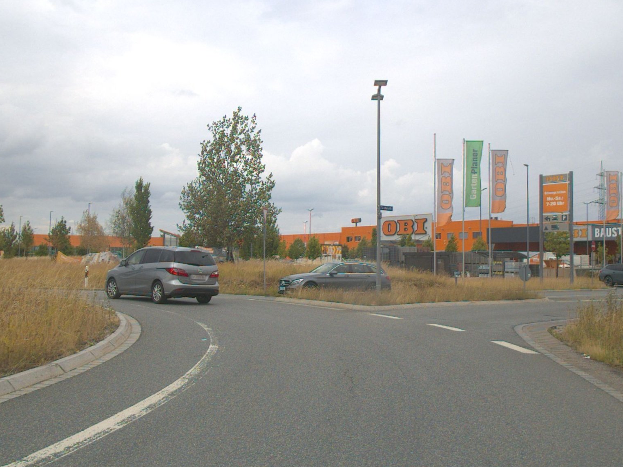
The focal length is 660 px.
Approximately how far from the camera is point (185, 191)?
150 ft

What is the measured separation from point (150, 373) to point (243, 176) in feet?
128

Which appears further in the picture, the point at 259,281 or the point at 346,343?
the point at 259,281

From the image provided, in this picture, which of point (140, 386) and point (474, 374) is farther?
point (474, 374)

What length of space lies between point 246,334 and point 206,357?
260cm

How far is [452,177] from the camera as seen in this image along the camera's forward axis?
44302 millimetres

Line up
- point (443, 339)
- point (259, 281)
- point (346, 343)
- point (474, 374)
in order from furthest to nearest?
point (259, 281) > point (443, 339) > point (346, 343) > point (474, 374)

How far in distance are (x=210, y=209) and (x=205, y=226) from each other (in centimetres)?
201

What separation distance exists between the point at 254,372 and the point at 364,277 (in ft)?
59.9

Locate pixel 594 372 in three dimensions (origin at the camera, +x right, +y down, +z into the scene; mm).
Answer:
(3764, 1763, 8859)

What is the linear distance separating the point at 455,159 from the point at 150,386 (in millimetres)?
39008

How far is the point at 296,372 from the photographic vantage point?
8.26 metres

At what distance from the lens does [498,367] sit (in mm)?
9011

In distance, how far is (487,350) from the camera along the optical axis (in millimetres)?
10518

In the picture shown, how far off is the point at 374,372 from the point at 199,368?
2.26m

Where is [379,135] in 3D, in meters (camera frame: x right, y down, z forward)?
(2.36, -3.22, 22.81)

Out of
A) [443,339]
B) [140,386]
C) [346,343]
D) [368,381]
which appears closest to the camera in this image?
[140,386]

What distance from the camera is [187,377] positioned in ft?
25.5

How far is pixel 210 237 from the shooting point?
1786 inches

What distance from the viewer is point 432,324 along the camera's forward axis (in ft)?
47.4

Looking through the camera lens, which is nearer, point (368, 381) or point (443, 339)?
point (368, 381)

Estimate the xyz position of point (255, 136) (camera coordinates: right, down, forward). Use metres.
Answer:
(-3.91, -6.40, 45.87)

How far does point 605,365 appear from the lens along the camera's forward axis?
942 centimetres
